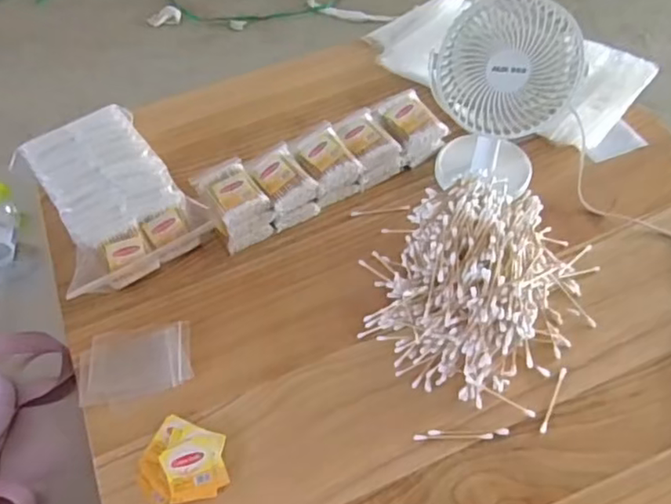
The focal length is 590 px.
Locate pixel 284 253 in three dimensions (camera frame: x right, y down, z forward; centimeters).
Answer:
(-5.8, 0.3, 67.9)

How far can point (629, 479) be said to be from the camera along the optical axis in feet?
1.67

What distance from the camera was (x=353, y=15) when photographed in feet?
6.25

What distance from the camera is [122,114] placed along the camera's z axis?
0.73 m

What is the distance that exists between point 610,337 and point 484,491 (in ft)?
0.69

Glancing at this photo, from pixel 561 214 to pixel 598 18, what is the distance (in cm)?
139.7

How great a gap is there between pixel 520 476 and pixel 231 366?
0.955 feet

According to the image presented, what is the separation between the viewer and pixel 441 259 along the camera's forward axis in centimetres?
55.5

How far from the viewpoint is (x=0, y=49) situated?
1846 millimetres

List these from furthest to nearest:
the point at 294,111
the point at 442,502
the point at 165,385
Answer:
the point at 294,111, the point at 165,385, the point at 442,502

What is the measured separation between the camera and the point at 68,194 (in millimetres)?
646

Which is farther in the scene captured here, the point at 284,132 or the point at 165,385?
the point at 284,132

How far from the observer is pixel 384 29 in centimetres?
93.1

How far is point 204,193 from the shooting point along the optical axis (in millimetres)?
688

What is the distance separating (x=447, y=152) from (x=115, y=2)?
1664 millimetres

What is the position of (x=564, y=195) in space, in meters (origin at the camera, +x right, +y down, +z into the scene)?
(0.279, -0.067, 0.730)

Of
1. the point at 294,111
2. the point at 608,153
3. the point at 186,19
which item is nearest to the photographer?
the point at 608,153

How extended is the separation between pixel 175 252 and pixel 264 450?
25.3 centimetres

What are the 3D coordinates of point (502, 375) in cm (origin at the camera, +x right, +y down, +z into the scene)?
(15.9, 12.0, 56.5)

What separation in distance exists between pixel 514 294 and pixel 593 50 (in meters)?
0.48

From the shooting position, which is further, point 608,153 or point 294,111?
point 294,111

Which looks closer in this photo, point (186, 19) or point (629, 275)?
point (629, 275)

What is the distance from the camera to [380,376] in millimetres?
577
